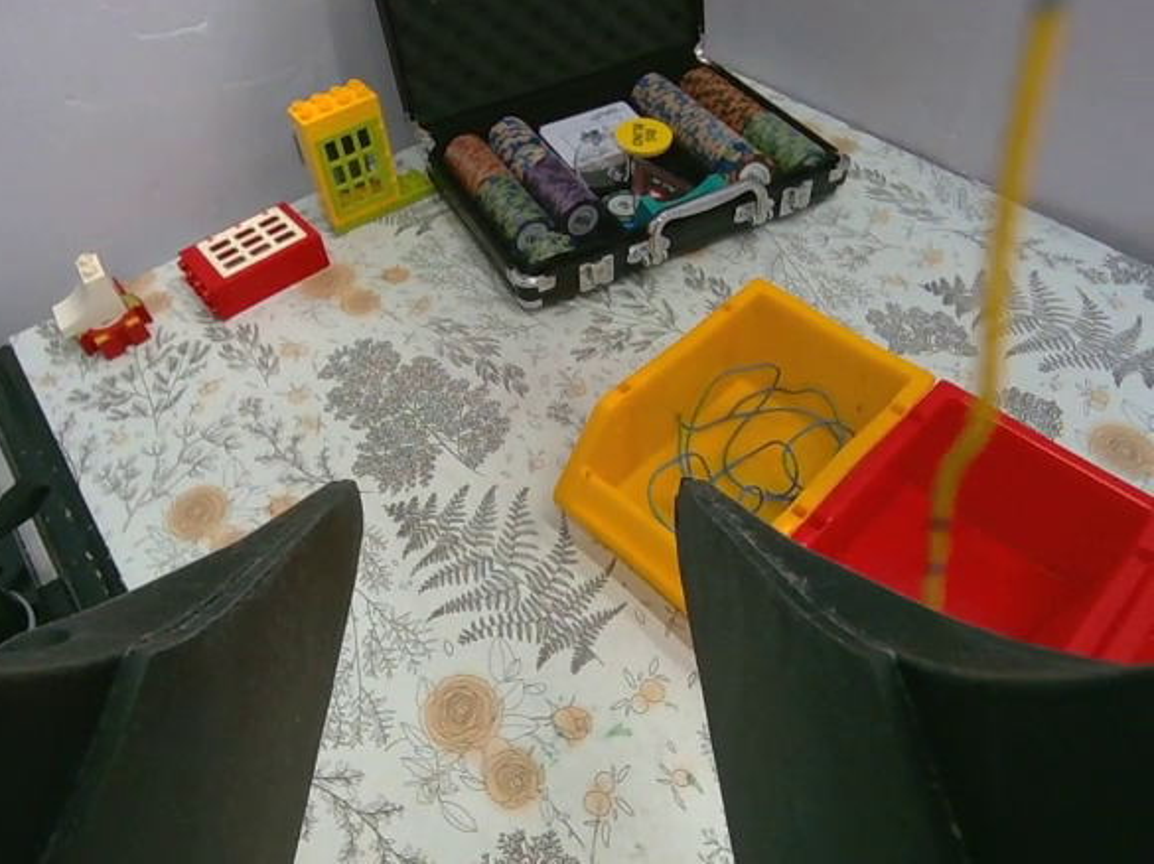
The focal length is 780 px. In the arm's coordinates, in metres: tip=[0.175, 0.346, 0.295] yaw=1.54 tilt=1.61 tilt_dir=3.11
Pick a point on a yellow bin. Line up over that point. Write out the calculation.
Yellow bin: at (762, 326)
Going straight down, the gripper lands at: (569, 844)
Offset right in the image ≈ 0.131 m
Offset up in the image ≈ 0.267 m
Image right, in the arm's axes = (cos(yaw), sin(yaw)) = (cos(1.54), sin(1.54)) = (0.031, 1.000)
Image up, in the arm's axes = (-sin(yaw), cos(yaw)) = (-1.000, 0.031)
Move = offset right × image right + offset up × image up = 0.131 × (0.031, 1.000) + 0.267 × (-1.000, 0.031) = (-0.263, 0.139) m
Goal = tip + move = (0.175, 0.346) + (-0.263, 0.139) = (-0.088, 0.485) m
Length of the move = √((-0.263)² + 0.139²) = 0.297 m
Lined up to begin with (within 0.02 m)? 0.297 ≥ 0.02, so no
